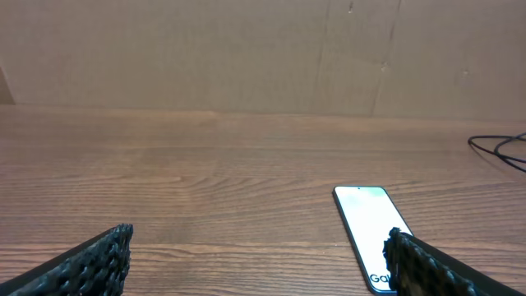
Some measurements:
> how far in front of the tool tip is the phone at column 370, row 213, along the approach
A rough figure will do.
about 0.20 m
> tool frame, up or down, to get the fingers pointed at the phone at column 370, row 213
down
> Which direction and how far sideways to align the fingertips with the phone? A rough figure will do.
right: 0.14 m
